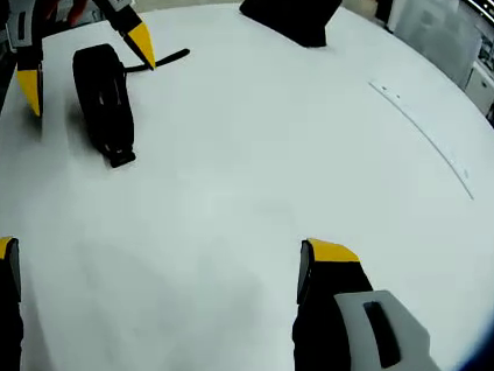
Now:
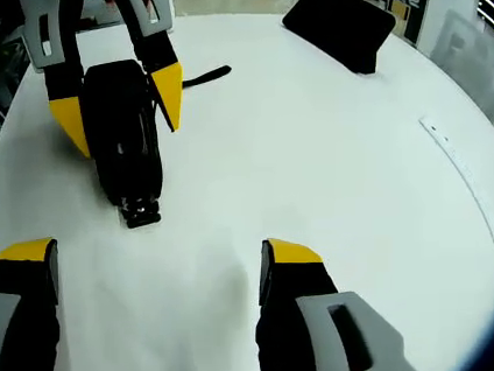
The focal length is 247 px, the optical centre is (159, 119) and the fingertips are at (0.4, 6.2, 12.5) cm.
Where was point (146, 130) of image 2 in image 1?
[119, 91]
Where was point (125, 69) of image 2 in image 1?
[101, 49]
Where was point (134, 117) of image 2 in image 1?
[111, 82]
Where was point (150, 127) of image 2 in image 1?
[123, 90]
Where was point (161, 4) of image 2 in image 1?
out of view
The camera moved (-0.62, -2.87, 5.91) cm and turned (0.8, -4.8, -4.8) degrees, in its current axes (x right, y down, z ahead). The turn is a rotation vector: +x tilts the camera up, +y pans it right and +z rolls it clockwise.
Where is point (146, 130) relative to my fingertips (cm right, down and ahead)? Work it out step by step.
In image 1: (119, 91)
Lens distortion: small
Corrected for the turn = (119, 91) rotated by (-0.8, 4.8, 4.8) degrees = (142, 92)
Disparity in y = 92 - 130 = -38 px
Pixels from centre = 92 - 119 = -27 px
Depth = (focal length × move down - pixels from centre × move ahead) / disparity = (247 × (-2.87) - (-27) × 5.91) / (-38) = (-708.89 - (-159.57)) / (-38) = -549.32 / (-38) = 14.5 cm
Right of the camera = (x - centre x) × depth / focal length = (146 - 159) × 14.5 / 247 = -0.8 cm
Down from the camera = (y - centre y) × depth / focal length = (130 - 119) × 14.5 / 247 = 0.6 cm
From the fingertips = (right, down, depth) - fingertips = (-0.8, 0.6, 14.5) - (0.4, 6.2, 12.5) = (-1.2, -5.6, 2.0) cm
Between the fingers? no
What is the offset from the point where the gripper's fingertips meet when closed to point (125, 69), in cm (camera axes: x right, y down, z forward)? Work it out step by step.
In image 1: (101, 49)
Lens distortion: too large to triangulate
Estimated depth ≈ 16.8 cm
Right of the camera = (x - centre x) × depth / focal length = (125 - 159) × 16.8 / 247 = -2.3 cm
Down from the camera = (y - centre y) × depth / focal length = (69 - 119) × 16.8 / 247 = -3.4 cm
From the fingertips = (right, down, depth) - fingertips = (-2.3, -3.4, 16.8) - (0.4, 6.2, 12.5) = (-2.7, -9.6, 4.3) cm
Between the fingers? no
